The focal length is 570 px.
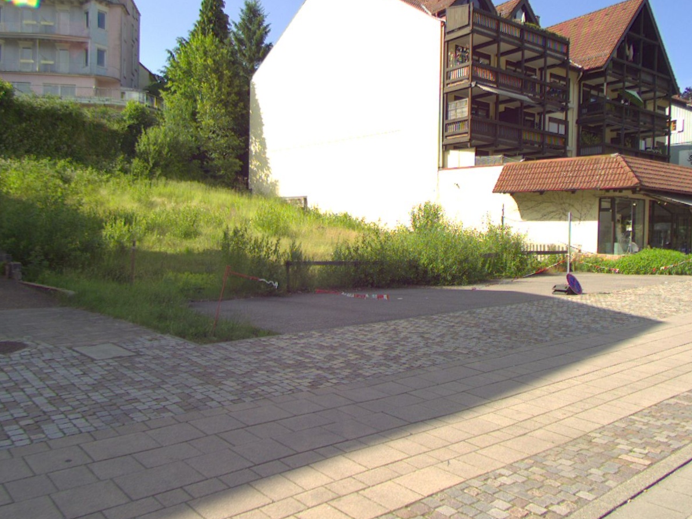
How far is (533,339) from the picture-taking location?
8.58m

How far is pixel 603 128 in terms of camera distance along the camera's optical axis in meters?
40.9

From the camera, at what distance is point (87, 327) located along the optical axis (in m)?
8.03

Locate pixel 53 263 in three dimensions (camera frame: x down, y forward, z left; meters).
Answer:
(0.10, 13.98, 7.32)

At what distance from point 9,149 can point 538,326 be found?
3359cm

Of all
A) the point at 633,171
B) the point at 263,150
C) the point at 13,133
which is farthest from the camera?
the point at 263,150

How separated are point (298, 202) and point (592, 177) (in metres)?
19.6

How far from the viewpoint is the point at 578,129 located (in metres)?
39.2

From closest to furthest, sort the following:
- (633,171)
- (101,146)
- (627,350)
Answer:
(627,350) → (633,171) → (101,146)

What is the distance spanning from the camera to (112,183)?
31.2 m

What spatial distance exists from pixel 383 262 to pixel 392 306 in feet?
16.6

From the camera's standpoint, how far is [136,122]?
1586 inches

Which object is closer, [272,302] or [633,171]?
[272,302]

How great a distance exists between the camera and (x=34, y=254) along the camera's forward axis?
1433 centimetres

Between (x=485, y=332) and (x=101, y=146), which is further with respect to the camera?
(x=101, y=146)

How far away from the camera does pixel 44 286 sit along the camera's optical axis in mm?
10819

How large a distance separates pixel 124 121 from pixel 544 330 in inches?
1487

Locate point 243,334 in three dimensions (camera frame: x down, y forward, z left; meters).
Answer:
(1.00, 7.97, 1.44)

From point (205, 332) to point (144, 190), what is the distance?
2355 centimetres

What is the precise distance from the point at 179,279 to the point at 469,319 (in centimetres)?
758

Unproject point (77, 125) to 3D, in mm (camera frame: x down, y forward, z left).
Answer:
(-8603, 37207, 17946)

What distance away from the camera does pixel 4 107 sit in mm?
33712
